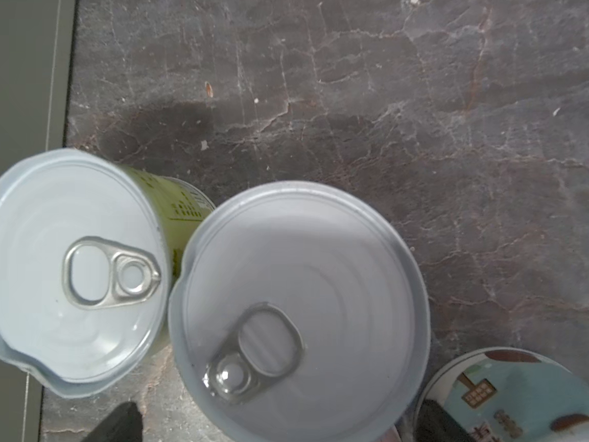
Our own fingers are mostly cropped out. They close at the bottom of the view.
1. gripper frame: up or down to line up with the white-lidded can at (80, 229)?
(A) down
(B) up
(B) up
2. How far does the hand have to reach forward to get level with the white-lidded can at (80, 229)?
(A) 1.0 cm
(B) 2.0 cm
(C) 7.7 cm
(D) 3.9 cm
(D) 3.9 cm
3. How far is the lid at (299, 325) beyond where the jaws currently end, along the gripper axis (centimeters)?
1.6 cm
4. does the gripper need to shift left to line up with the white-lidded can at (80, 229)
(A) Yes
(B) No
(A) Yes
